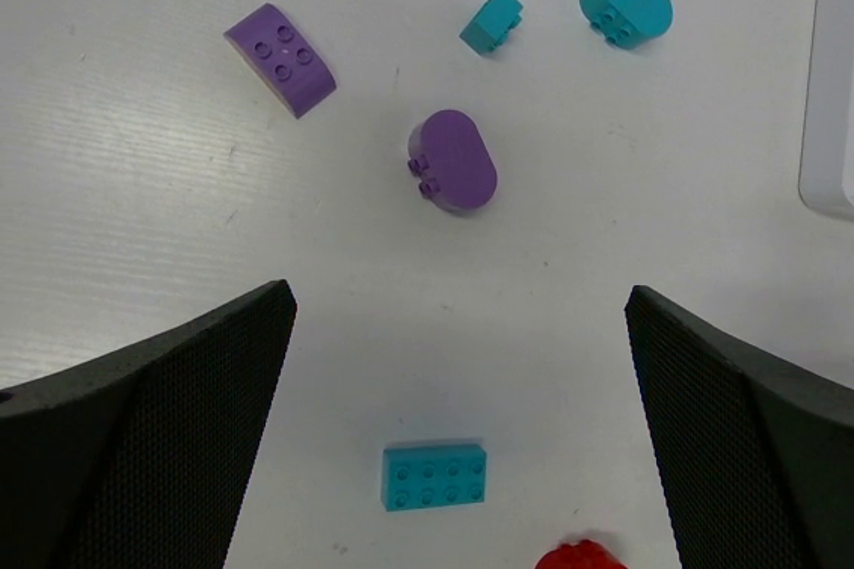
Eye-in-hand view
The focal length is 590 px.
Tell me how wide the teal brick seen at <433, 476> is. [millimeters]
About 35 millimeters.
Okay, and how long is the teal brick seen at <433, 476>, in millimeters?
About 64 millimeters.
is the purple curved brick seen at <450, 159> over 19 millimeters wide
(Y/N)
Y.
